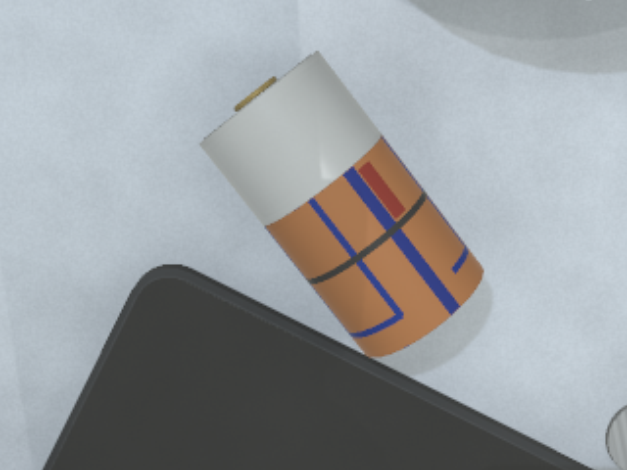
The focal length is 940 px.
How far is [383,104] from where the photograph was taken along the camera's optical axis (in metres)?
0.222

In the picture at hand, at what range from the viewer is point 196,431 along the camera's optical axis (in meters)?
0.226

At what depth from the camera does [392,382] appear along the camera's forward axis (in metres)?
0.226

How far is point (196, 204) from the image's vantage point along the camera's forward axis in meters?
0.225

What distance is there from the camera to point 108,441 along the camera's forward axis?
0.226m

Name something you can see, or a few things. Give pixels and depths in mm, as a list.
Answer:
- battery (343,208): 193 mm
- phone (351,459): 228 mm

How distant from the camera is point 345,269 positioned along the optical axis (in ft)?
0.645

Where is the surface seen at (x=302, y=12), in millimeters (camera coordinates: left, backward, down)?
(3, -218, -52)

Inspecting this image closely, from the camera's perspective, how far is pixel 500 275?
0.230 metres

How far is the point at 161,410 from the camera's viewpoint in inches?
8.87
